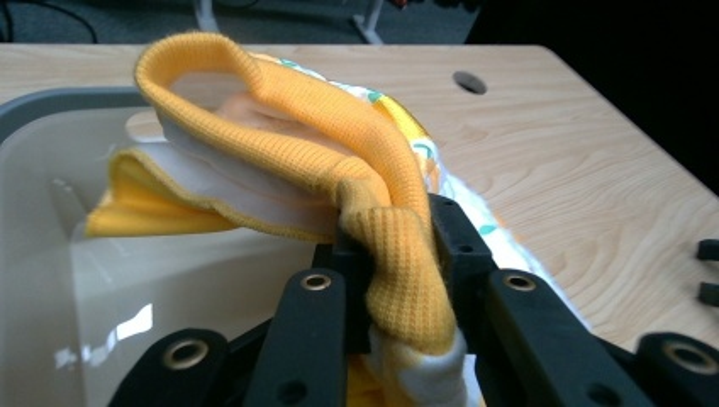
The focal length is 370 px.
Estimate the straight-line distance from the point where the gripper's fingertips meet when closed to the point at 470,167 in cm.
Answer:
28.8

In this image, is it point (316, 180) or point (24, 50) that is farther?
point (24, 50)

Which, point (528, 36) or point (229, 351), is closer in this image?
point (229, 351)

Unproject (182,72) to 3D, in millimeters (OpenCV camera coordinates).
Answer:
(-47, -35, 96)

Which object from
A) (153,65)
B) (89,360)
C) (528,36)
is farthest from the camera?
(528,36)

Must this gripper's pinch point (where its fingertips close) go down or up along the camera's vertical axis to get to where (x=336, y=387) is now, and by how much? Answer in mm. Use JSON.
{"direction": "down", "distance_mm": 17}

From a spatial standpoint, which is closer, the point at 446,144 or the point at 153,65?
the point at 153,65

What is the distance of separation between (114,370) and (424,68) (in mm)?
440

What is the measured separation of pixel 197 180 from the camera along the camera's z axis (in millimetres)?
105

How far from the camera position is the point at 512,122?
45.5cm

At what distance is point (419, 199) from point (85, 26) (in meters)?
1.637

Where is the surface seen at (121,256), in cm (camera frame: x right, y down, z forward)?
(-14.4, 3.2, 22.1)

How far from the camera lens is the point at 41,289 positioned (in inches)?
6.66

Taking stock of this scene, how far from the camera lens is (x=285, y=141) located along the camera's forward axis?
9.4cm

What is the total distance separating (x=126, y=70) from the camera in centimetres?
31.8

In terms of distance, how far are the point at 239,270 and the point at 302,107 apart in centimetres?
16.8

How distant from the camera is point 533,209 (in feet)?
1.203

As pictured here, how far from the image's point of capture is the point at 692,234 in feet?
1.378

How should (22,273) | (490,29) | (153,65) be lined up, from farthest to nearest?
(490,29), (22,273), (153,65)

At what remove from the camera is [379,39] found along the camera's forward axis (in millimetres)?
1743

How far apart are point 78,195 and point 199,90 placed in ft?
0.538

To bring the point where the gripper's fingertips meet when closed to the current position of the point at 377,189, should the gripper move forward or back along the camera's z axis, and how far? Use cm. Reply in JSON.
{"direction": "back", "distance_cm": 2.3}

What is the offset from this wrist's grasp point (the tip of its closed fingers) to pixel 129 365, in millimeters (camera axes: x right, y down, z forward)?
(-130, 77, 78)

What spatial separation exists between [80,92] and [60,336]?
0.119m

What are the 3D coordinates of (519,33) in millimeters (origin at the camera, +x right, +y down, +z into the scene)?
(562, -601, 1287)

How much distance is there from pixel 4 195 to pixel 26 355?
0.220 feet

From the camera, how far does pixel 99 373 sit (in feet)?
0.608
